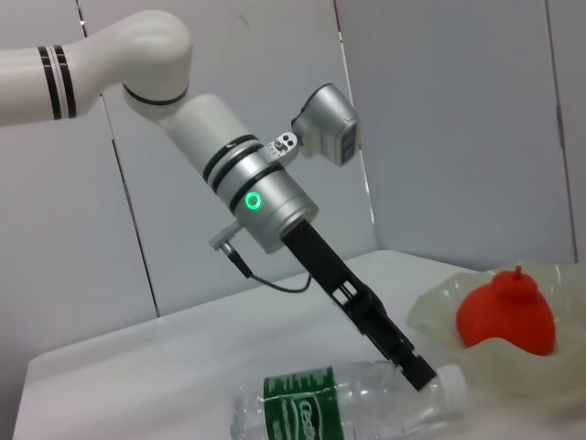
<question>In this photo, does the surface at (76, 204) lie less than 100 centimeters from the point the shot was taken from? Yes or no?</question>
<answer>yes</answer>
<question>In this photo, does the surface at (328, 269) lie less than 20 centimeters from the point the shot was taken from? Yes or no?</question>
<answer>no</answer>
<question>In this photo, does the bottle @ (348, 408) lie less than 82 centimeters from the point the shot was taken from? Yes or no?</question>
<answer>yes</answer>
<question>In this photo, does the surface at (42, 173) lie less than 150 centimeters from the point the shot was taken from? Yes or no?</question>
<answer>yes</answer>
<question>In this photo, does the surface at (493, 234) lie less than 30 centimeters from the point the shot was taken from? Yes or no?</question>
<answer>no</answer>
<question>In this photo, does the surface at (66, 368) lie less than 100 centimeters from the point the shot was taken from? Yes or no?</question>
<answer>yes</answer>
